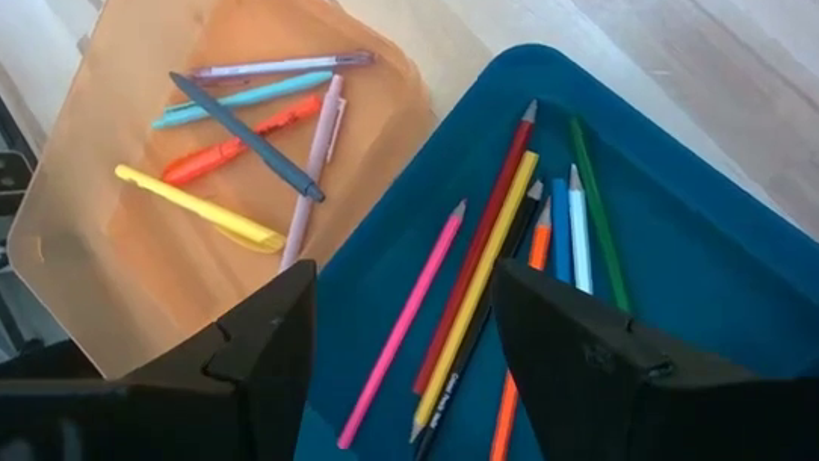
How far do the arm's fingertips sit from the orange tray at pixel column 100, row 219? No need to be exact. Tell me briefly. It measures 34 cm.
How far is the blue tray at pixel column 720, row 293 beyond where the jaws currently end, along the gripper axis? No need to be exact. Tell me briefly. About 10 cm along the axis.
Determine the vertical component, in the gripper camera image, of the blue tray at pixel column 720, row 293's offset from the gripper's pointing line. No need to be exact. Tell me briefly. Just 7 cm down.
Identify whether the blue tray at pixel column 720, row 293 is left or right of the gripper in the image. Tell me briefly. For the blue tray at pixel column 720, row 293, it's right.
